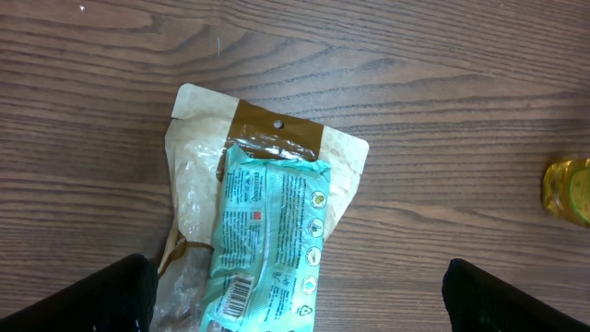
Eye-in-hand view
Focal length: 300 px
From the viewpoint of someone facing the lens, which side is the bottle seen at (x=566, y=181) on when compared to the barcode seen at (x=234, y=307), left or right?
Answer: left
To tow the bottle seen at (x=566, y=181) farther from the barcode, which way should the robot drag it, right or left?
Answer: right
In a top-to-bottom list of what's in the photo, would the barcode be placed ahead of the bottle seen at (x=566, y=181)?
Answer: no
